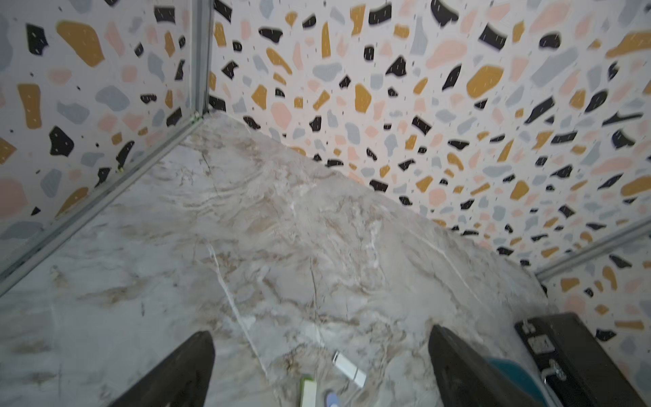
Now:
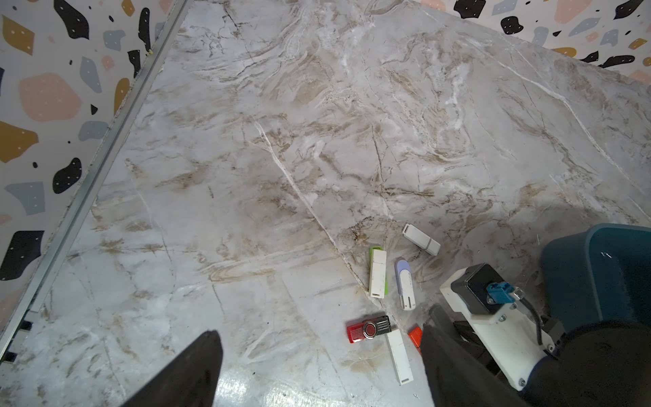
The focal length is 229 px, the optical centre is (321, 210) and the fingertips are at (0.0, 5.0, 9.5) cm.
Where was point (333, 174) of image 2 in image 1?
[273, 298]
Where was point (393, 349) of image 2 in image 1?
out of view
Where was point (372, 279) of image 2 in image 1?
out of view
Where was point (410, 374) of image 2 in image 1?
out of view
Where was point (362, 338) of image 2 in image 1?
out of view
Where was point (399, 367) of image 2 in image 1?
out of view
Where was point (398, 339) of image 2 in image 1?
out of view
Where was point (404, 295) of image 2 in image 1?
out of view
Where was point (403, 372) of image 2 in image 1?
out of view
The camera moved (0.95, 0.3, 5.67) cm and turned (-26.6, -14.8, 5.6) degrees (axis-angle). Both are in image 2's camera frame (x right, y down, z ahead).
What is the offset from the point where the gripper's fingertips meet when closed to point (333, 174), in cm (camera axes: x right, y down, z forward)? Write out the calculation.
Same point in image 1: (273, 298)
Lens distortion: small, but non-square pixels can throw off triangulation
Depth by eye ≈ 32.7 cm
Right of the camera ≈ 1.6 cm
Down from the camera ≈ -4.8 cm
From the fingertips = (right, down, depth) − fingertips = (1.6, -4.8, 32.7) − (0.0, 5.0, 9.5) = (1.6, -9.8, 23.2) cm
Between the fingers? no
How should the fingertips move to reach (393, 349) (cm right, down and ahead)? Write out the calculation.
Same point in image 1: out of view, so can't triangulate
Depth by eye ≈ 27.6 cm
Right of the camera ≈ 8.7 cm
Down from the camera ≈ 15.7 cm
From the fingertips = (right, down, depth) − fingertips = (8.7, 15.7, 27.6) − (0.0, 5.0, 9.5) = (8.7, 10.7, 18.1) cm
Between the fingers? no
